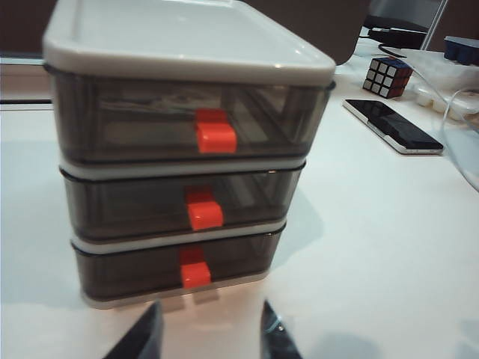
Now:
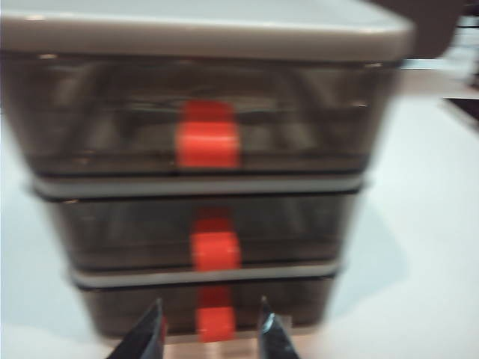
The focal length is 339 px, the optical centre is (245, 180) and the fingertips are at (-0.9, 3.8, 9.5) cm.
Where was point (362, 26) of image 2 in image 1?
[311, 64]
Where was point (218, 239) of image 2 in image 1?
[208, 206]
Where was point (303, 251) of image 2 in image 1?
[261, 214]
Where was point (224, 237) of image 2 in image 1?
[212, 205]
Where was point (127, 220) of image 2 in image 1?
[127, 198]
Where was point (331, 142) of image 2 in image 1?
[283, 135]
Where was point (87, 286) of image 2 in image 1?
[93, 253]
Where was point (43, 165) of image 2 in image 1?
[80, 154]
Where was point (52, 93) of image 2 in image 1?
[90, 102]
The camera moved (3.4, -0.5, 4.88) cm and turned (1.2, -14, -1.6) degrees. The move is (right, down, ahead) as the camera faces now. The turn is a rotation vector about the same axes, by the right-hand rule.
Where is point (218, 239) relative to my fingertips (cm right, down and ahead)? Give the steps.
In image 1: (208, 206)
Lens distortion: small
Corrected for the turn = (208, 206) rotated by (-1.2, 14, 1.6) degrees = (290, 213)
Disparity in x = 290 - 218 = 72 px
Pixels from centre = 290 - 245 = 45 px
Depth = (focal length · move right - pixels from centre · move ahead) / disparity = (339 · 3.4 - 45 · 4.88) / 72 = (1152.6 - 219.6) / 72 = 933 / 72 = 13.0 cm
Right of the camera = (x - centre x) · depth / focal length = (218 - 245) · 13.0 / 339 = -1.0 cm
Down from the camera = (y - centre y) · depth / focal length = (239 - 180) · 13.0 / 339 = 2.3 cm
Offset = (right, down, depth) - fingertips = (-1.0, 2.3, 13.0) - (-0.9, 3.8, 9.5) = (-0.1, -1.5, 3.5) cm
Would the fingertips close on that exact spot? no
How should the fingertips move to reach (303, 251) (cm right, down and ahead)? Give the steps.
In image 1: (261, 214)
Lens distortion: small
Corrected for the turn = (261, 214) rotated by (-1.2, 14, 1.6) degrees = (346, 224)
Disparity in x = 346 - 303 = 43 px
Pixels from centre = 346 - 245 = 101 px
Depth = (focal length · move right - pixels from centre · move ahead) / disparity = (339 · 3.4 - 101 · 4.88) / 43 = (1152.6 - 492.88) / 43 = 659.72 / 43 = 15.3 cm
Right of the camera = (x - centre x) · depth / focal length = (303 - 245) · 15.3 / 339 = 2.6 cm
Down from the camera = (y - centre y) · depth / focal length = (251 - 180) · 15.3 / 339 = 3.2 cm
Offset = (right, down, depth) - fingertips = (2.6, 3.2, 15.3) - (-0.9, 3.8, 9.5) = (3.5, -0.6, 5.8) cm
Would the fingertips close on that exact spot? no
